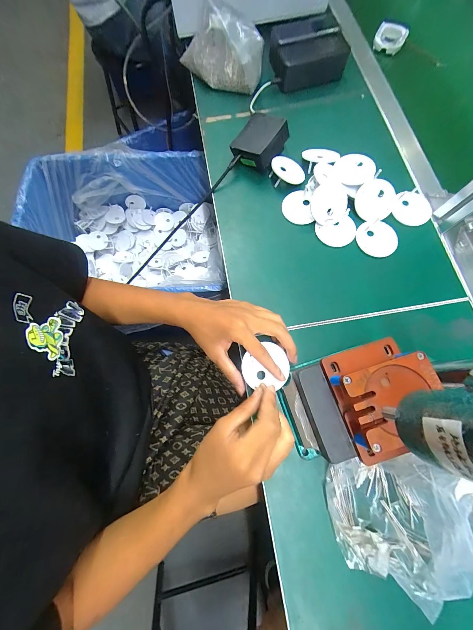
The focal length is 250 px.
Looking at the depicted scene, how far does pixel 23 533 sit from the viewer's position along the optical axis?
7.83 inches

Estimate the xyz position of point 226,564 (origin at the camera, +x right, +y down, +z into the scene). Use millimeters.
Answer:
(-38, 860, 874)

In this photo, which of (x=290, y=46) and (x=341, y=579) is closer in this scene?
(x=341, y=579)

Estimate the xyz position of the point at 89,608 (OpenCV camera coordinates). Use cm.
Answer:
(-16.3, 32.4, 27.5)

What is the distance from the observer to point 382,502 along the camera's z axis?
12.07 inches

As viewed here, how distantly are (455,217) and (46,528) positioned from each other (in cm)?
61.4

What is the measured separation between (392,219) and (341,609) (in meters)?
0.511

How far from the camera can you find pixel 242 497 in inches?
16.71

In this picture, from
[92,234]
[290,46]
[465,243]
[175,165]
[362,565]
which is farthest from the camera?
[92,234]

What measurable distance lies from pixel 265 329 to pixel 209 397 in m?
0.232

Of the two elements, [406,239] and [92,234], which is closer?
[406,239]

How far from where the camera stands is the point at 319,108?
0.468 m

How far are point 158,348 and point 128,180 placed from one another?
1.549ft

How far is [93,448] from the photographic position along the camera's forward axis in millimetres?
309

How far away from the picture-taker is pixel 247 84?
1.465ft

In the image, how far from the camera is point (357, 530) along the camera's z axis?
0.955ft

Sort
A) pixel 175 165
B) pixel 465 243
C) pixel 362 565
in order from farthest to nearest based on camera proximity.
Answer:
pixel 175 165 → pixel 465 243 → pixel 362 565

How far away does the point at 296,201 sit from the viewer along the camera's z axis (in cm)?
41.1

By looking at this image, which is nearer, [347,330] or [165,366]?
[347,330]

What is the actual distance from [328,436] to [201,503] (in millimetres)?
157

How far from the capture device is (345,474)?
0.311m

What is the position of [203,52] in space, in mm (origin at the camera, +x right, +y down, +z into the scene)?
(-61, -469, 424)

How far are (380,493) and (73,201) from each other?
929 mm
